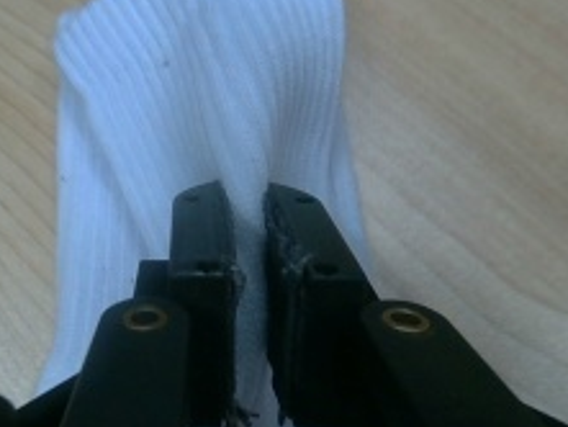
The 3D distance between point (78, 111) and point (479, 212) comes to 10.0 centimeters.
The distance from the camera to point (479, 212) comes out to 14.0 centimeters.
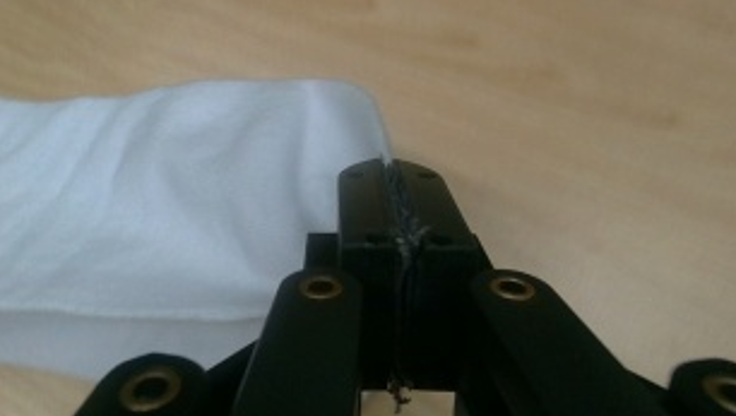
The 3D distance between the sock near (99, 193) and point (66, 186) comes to 1.5 centimeters.
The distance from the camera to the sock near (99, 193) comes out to 19.0 centimeters.
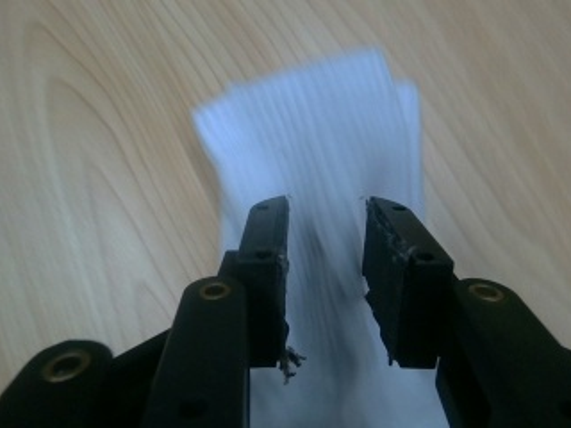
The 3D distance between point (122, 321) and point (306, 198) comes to 7.4 centimeters.
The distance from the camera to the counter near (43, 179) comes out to 14.1 centimeters.
